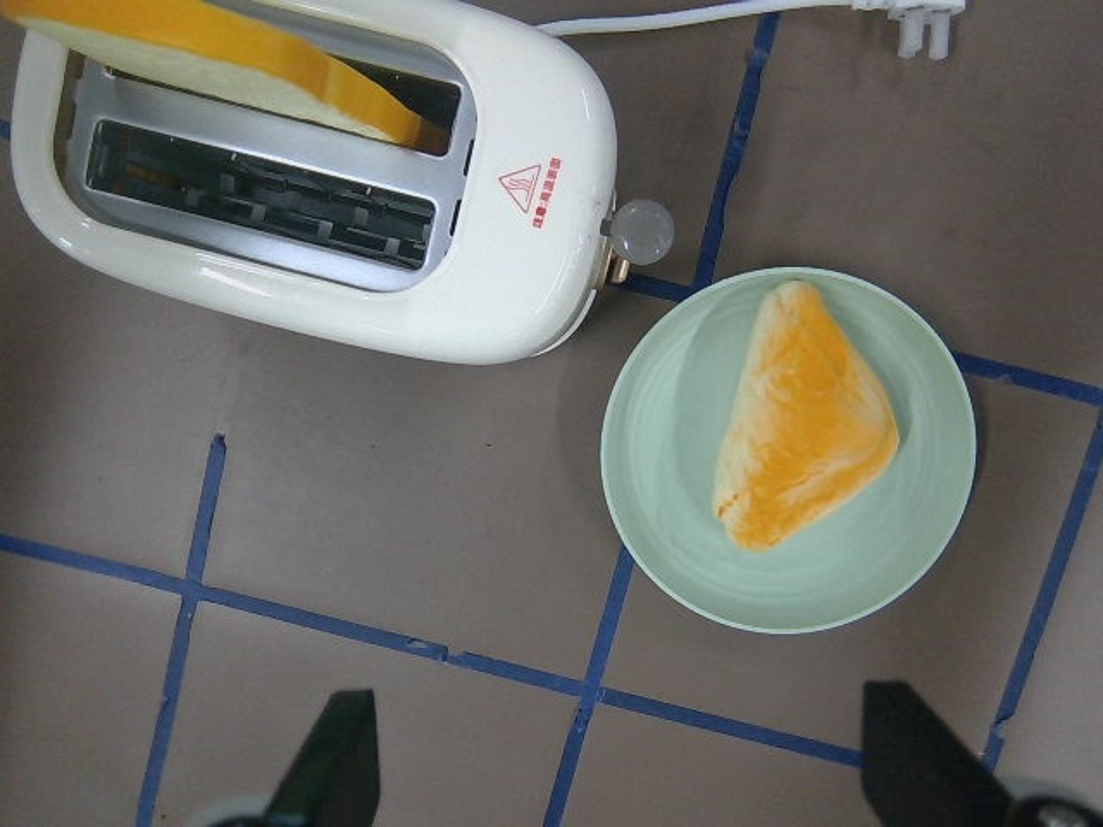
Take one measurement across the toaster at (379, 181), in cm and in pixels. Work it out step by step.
True span: about 21.6 cm
Endpoints: (16, 181), (612, 181)
Span in the image = 612 - 16 = 596 px
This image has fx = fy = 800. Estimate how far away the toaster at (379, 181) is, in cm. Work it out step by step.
Distance from the camera = focal length * true span / span in the image = 800 * 21.6 / 596 = 29.0 cm
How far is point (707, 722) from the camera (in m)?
0.468
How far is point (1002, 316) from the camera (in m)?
0.435
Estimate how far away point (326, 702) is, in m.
0.476
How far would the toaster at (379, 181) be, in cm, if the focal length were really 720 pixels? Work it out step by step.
Distance from the camera = focal length * true span / span in the image = 720 * 21.6 / 596 = 26.1 cm
